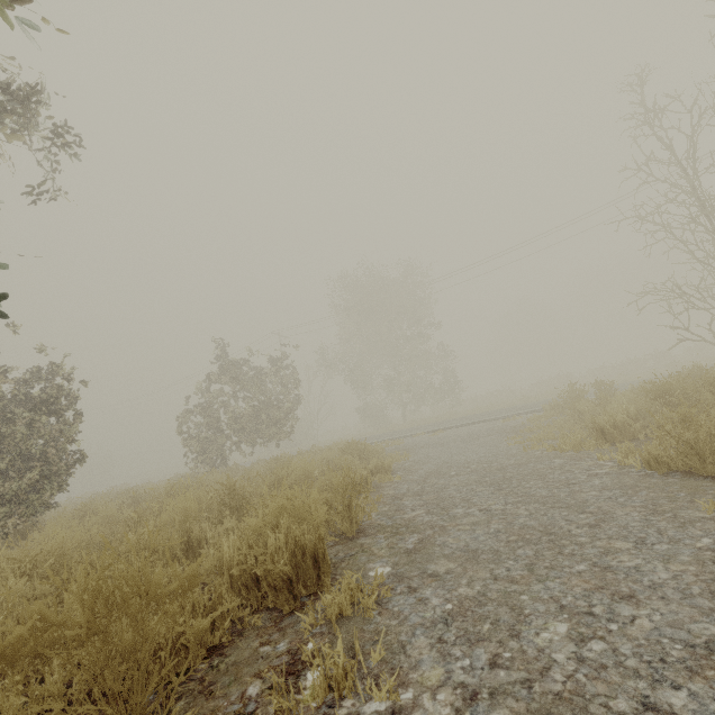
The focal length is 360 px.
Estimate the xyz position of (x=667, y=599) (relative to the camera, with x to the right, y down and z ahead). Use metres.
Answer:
(1.38, 1.08, 1.61)

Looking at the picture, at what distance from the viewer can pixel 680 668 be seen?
4.06 feet

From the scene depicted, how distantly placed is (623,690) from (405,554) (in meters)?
1.76

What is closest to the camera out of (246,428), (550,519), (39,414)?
(550,519)

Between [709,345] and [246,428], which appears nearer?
[246,428]

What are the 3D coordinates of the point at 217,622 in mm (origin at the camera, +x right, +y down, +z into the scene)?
(-845, 1599, 2168)

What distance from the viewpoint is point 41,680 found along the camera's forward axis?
212cm

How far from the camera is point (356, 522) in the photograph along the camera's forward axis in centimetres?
367

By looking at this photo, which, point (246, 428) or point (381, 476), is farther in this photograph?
point (246, 428)

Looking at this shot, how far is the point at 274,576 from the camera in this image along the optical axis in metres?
2.31

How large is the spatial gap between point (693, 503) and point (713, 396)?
2689 millimetres

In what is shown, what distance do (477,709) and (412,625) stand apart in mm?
627

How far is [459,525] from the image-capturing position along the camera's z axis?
10.6 feet

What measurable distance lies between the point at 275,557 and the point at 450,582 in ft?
3.92

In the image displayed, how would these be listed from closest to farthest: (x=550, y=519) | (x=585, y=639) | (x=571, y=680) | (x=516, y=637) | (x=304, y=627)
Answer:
(x=571, y=680)
(x=585, y=639)
(x=516, y=637)
(x=304, y=627)
(x=550, y=519)

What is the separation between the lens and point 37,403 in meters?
7.89

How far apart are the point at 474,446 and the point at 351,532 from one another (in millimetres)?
5918

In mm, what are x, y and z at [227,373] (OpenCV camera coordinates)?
(-6015, 771, 16654)

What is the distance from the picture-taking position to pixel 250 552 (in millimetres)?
2672

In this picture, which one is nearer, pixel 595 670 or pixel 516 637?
pixel 595 670

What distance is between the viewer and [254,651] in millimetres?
1929
